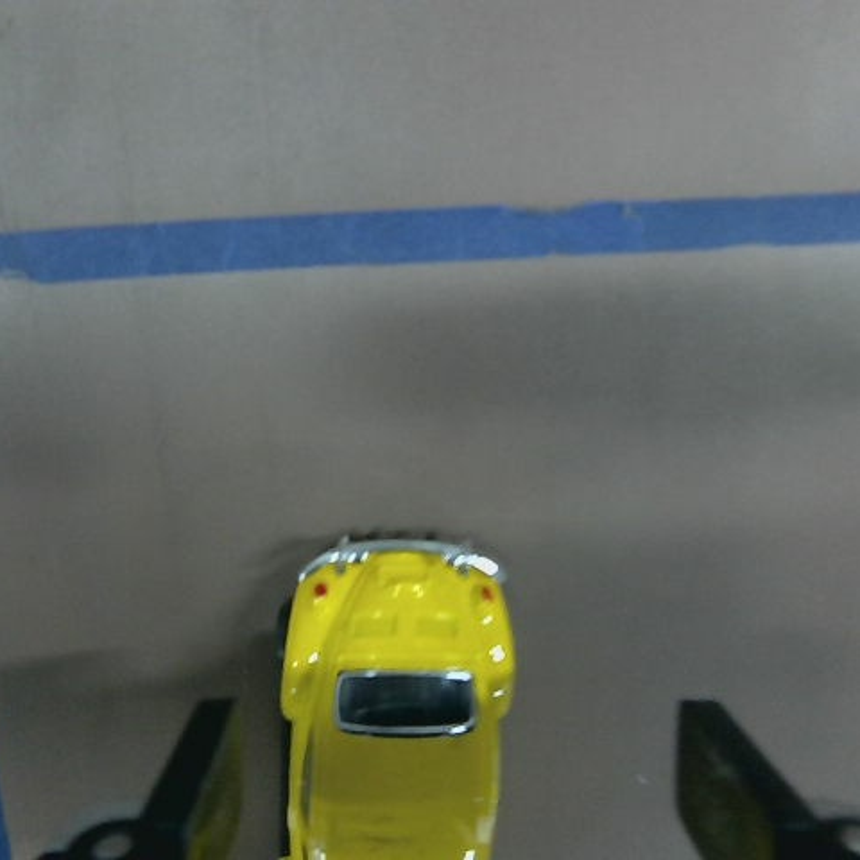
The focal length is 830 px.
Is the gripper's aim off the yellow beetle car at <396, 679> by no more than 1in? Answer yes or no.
Yes.

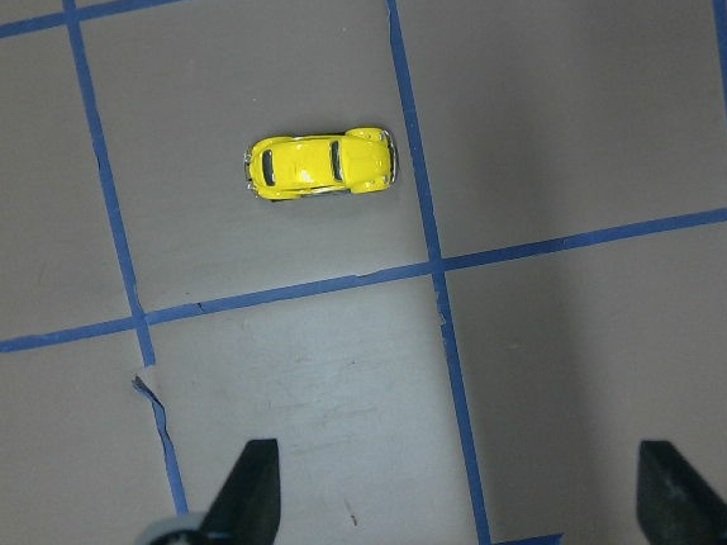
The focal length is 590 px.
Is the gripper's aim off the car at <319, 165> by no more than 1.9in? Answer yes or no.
No.

